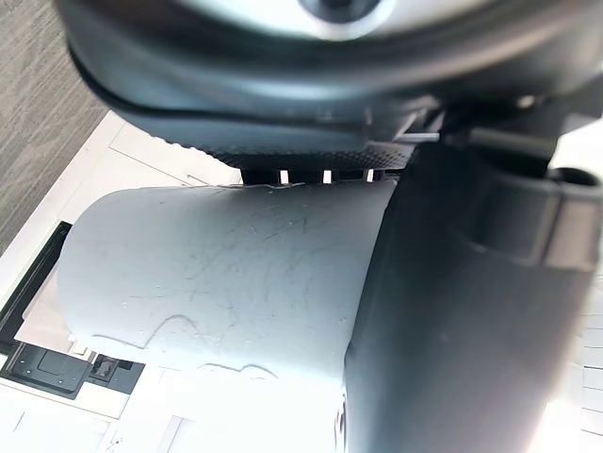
**Question:** For this image, determine the depth of the surface at (331, 261).
Options: 4.1 centimeters | 2.4 centimeters | 6.8 centimeters | 11.4 centimeters
**Answer:** 6.8 centimeters

**Question:** For this image, determine the depth of the surface at (353, 404).
Options: 28.6 centimeters | 10.5 centimeters | 6.4 centimeters | 17.3 centimeters
**Answer:** 6.4 centimeters

**Question:** For this image, determine the depth of the surface at (184, 62).
Options: 4.3 centimeters | 9.2 centimeters
**Answer:** 4.3 centimeters

**Question:** For this image, determine the depth of the surface at (294, 350).
Options: 2.2 centimeters | 6.9 centimeters | 3.9 centimeters
**Answer:** 6.9 centimeters

